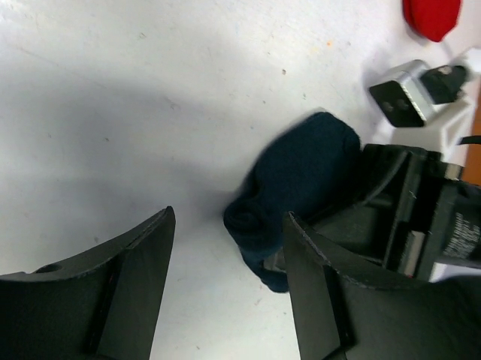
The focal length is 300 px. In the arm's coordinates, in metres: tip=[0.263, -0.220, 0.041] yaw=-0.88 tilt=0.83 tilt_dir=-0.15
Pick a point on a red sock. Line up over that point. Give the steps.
Red sock: pixel (433, 18)
Going straight down, the gripper lands at: (195, 196)
Offset right in the picture ≈ 0.216 m
Offset up in the picture ≈ 0.111 m
Picture right, in the arm's axes = (cos(yaw), sin(yaw)) = (cos(-0.88), sin(-0.88)) = (0.637, -0.771)
Picture up, in the arm's axes = (-sin(yaw), cos(yaw)) = (0.771, 0.637)
Move = offset right × picture right + offset up × picture up = 0.216 × (0.637, -0.771) + 0.111 × (0.771, 0.637) = (0.223, -0.096) m
Target = tip + move = (0.263, -0.220) + (0.223, -0.096) = (0.486, -0.316) m
Distance to move = √(0.223² + (-0.096)²) = 0.243 m
Lined up already (within 0.02 m)? 0.243 ≥ 0.02, so no
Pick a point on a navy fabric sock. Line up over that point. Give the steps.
Navy fabric sock: pixel (299, 172)
Going straight down, the gripper lands at: (195, 196)
Offset right in the picture ≈ 0.071 m
Offset up in the picture ≈ 0.005 m
Picture right, in the arm's axes = (cos(yaw), sin(yaw)) = (cos(-0.88), sin(-0.88)) = (0.637, -0.771)
Picture up, in the arm's axes = (-sin(yaw), cos(yaw)) = (0.771, 0.637)
Move = offset right × picture right + offset up × picture up = 0.071 × (0.637, -0.771) + 0.005 × (0.771, 0.637) = (0.049, -0.052) m
Target = tip + move = (0.263, -0.220) + (0.049, -0.052) = (0.312, -0.272) m
Distance to move = √(0.049² + (-0.052)²) = 0.071 m
Lined up already (within 0.02 m)? 0.071 ≥ 0.02, so no
